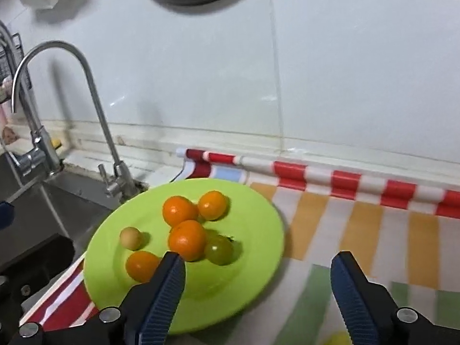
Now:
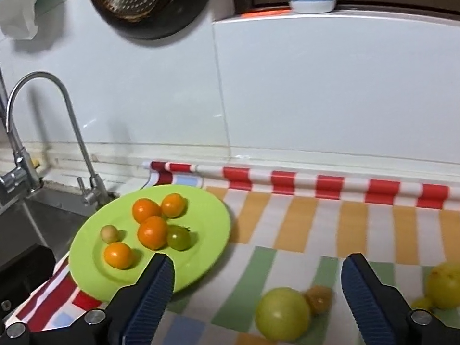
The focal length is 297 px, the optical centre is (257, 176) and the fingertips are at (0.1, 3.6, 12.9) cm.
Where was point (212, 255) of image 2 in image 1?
[263, 275]
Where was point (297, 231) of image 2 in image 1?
[360, 247]
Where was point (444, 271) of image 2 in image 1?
out of view
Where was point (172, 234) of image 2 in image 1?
[211, 245]
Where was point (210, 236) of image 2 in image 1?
[257, 249]
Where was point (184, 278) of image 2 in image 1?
[226, 303]
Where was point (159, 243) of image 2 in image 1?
[195, 255]
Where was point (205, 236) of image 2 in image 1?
[252, 249]
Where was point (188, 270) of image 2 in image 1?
[232, 292]
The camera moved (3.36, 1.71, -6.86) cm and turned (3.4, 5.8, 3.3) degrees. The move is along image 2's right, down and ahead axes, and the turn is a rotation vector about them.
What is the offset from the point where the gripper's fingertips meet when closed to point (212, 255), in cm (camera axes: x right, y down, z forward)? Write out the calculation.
Match in image 1: (263, 275)
Lens distortion: small
Corrected for the turn = (263, 275) rotated by (-3.4, -5.8, -3.3) degrees = (239, 296)
Disparity in y = 296 − 255 = 41 px
Pixels from centre = 296 − 176 = 120 px
Depth = (focal length × move down − pixels from centre × move ahead) / disparity = (297 × 1.71 − 120 × (-6.86)) / 41 = (507.87 − (-823.2)) / 41 = 1331.07 / 41 = 32.5 cm
Right of the camera ≈ -5.1 cm
Down from the camera ≈ 8.9 cm
From the fingertips = (right, down, depth) − fingertips = (-5.1, 8.9, 32.5) − (0.1, 3.6, 12.9) = (-5.2, 5.3, 19.6) cm
If I closed now, would that point be between the fingertips? no
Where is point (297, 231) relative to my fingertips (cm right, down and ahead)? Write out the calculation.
Match in image 1: (360, 247)
Lens distortion: too large to triangulate
Estimated depth ≈ 36.2 cm
Right of the camera = (x − centre x) × depth / focal length = (297 − 257) × 36.2 / 297 = 4.9 cm
Down from the camera = (y − centre y) × depth / focal length = (231 − 176) × 36.2 / 297 = 6.7 cm
From the fingertips = (right, down, depth) − fingertips = (4.9, 6.7, 36.2) − (0.1, 3.6, 12.9) = (4.8, 3.1, 23.3) cm
If I closed now, would that point be between the fingertips? no
